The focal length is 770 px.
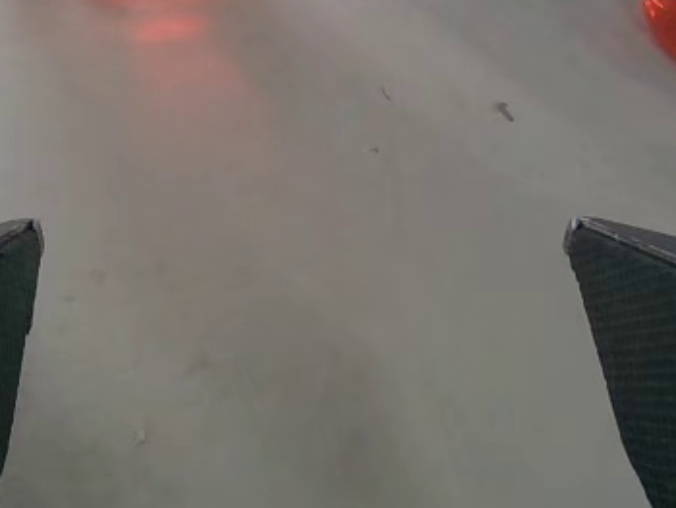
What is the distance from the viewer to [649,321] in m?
0.087

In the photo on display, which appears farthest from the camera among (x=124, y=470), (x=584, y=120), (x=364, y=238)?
(x=584, y=120)

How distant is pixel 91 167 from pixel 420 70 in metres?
0.104

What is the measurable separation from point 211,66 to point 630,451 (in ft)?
0.457

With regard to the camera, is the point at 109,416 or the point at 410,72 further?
the point at 410,72

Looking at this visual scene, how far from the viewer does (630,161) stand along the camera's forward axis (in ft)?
0.738

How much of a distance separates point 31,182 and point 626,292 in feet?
0.374

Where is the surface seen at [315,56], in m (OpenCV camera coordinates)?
(-0.006, -0.055, 0.208)

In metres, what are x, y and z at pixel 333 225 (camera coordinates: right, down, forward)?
(-0.001, -0.006, 0.168)

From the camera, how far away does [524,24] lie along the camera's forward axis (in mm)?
256

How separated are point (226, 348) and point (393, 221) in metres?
0.053

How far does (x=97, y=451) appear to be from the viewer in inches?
4.80

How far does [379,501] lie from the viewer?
13.1 centimetres

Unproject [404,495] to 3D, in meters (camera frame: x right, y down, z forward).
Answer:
(0.011, 0.041, 0.133)

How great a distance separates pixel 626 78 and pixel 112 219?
0.589ft

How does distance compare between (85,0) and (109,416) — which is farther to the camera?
(85,0)

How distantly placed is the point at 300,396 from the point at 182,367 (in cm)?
2.2

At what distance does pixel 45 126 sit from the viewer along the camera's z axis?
16.2 cm

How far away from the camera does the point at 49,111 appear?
16.5 cm

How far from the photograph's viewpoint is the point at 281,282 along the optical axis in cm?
15.4

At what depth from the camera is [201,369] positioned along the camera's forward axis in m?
0.137

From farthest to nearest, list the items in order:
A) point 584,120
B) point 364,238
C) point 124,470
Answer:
point 584,120 > point 364,238 > point 124,470

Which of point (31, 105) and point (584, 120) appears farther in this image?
point (584, 120)
